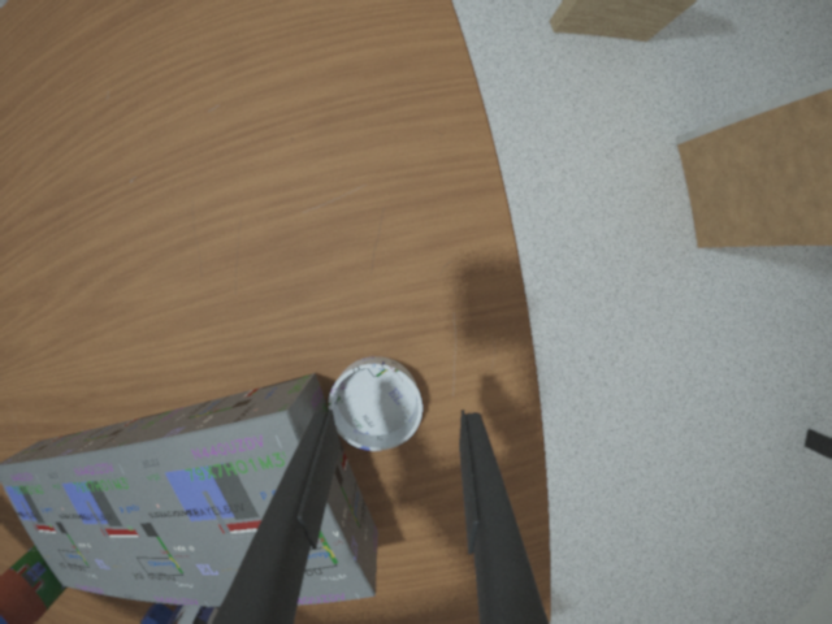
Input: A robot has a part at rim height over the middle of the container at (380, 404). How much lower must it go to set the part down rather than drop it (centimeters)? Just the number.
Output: 1.3
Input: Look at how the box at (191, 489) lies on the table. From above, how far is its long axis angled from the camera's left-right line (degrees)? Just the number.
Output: 16
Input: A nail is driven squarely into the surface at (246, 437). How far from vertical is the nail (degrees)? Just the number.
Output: 0
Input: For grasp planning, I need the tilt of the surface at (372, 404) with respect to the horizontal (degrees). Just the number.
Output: 0
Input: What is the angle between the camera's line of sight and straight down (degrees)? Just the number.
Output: 7
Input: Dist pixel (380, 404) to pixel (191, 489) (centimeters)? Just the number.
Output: 9.7
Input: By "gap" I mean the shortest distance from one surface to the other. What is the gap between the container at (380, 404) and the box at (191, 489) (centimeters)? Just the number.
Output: 0.4
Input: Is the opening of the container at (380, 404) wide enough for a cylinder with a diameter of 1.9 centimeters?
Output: yes
